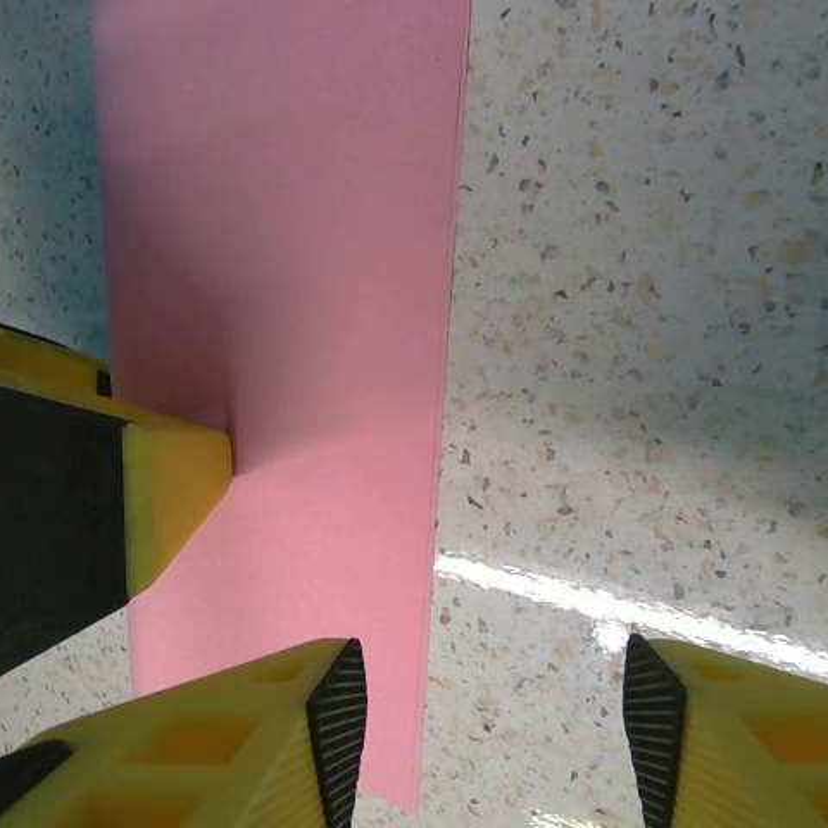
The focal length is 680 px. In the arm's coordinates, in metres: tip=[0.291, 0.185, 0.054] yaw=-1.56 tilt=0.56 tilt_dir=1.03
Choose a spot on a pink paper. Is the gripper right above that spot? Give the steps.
Pink paper: at (282, 133)
Going straight down, the gripper lands at: (606, 558)
Error right in the image ≈ -0.077 m
Error up in the image ≈ 0.089 m
Image right, in the arm's axes = (cos(yaw), sin(yaw)) = (cos(-1.56), sin(-1.56)) = (0.011, -1.000)
Image up, in the arm's axes = (-sin(yaw), cos(yaw)) = (1.000, 0.011)
Move = error right × image right + error up × image up = -0.077 × (0.011, -1.000) + 0.089 × (1.000, 0.011) = (0.088, 0.078) m
New position = tip + move = (0.291, 0.185) + (0.088, 0.078) = (0.379, 0.263) m
Length of the move = √(0.088² + 0.078²) = 0.118 m
Lined up (within 0.02 m)? 0.118 ≥ 0.02, so no
